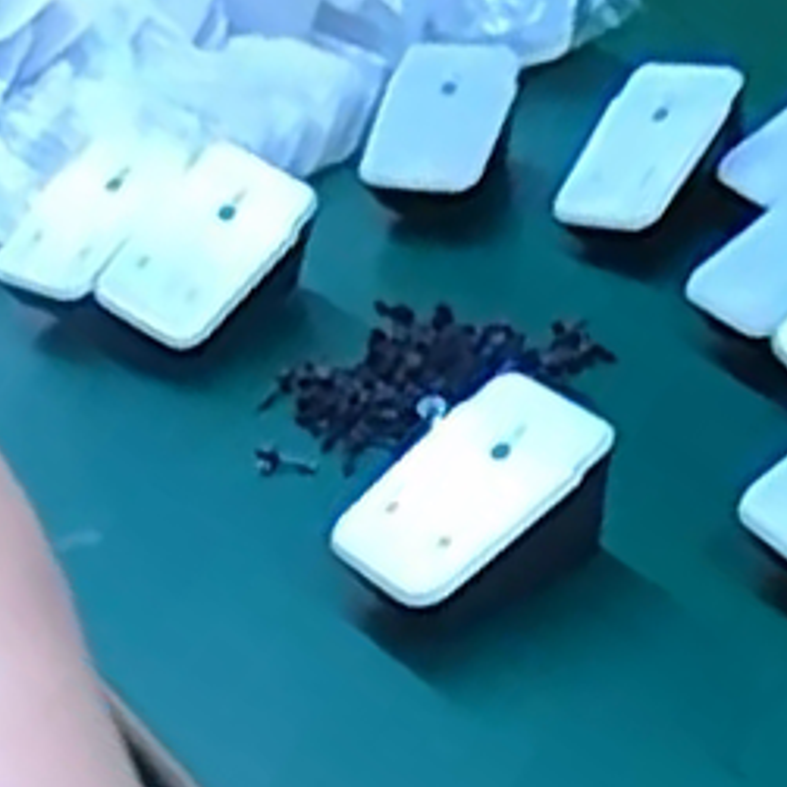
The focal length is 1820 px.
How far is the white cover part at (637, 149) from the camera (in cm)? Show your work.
Opposite edges: (701, 63), (591, 234)
True span ≈ 6.8 cm
Span in pixels = √((701 - 591)² + (234 - 63)²) = 203 px
Distance from the camera = focal length · true span / span in pixels = 1820 · 6.8 / 203 = 61.0 cm
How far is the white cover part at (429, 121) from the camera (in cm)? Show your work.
Opposite edges: (360, 181), (517, 58)
True span ≈ 7.1 cm
Span in pixels = √((517 - 360)² + (181 - 58)²) = 199 px
Distance from the camera = focal length · true span / span in pixels = 1820 · 7.1 / 199 = 64.9 cm
